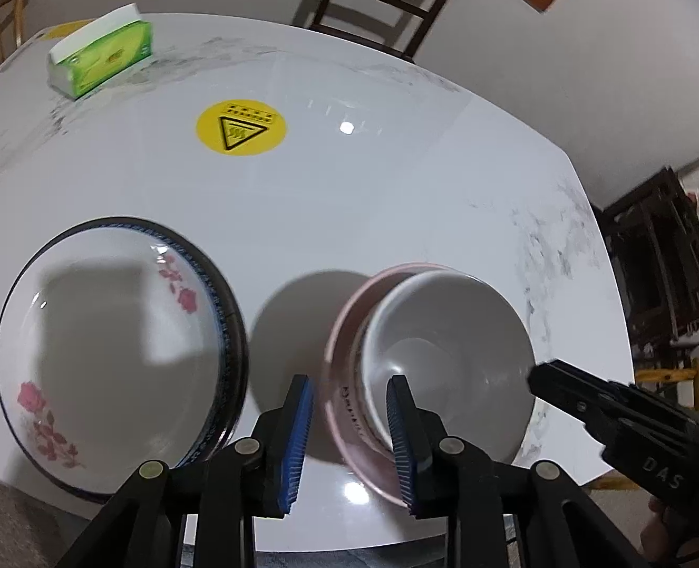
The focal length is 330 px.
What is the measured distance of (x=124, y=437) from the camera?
16.0 cm

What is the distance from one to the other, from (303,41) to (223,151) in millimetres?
313

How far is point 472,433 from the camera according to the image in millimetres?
176

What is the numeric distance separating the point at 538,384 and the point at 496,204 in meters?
0.317

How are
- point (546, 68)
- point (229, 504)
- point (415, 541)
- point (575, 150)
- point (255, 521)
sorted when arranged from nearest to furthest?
point (229, 504)
point (255, 521)
point (415, 541)
point (546, 68)
point (575, 150)

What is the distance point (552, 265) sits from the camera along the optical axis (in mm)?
407

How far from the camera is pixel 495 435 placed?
6.55 inches

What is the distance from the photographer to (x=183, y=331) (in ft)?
0.654

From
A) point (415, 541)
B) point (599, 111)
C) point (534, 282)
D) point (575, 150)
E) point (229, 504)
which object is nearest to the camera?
point (229, 504)

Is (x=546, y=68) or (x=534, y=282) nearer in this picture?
(x=534, y=282)

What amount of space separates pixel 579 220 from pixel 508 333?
50.5 cm

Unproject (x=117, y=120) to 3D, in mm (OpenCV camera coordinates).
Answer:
(-254, -184, 256)

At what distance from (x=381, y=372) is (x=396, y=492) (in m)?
0.081

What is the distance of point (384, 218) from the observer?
318 millimetres

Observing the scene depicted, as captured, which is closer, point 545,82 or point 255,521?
point 255,521

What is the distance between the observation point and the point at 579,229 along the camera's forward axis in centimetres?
49.9

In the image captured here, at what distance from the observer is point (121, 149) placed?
0.246 m

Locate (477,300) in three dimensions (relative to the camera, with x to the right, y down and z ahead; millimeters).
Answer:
(78, 10, 187)

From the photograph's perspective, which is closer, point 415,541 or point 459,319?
point 459,319

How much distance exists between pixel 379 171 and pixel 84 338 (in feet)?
1.068

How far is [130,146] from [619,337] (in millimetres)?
761

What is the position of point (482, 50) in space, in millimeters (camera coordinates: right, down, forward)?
(498, -894, 919)

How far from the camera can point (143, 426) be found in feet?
0.555
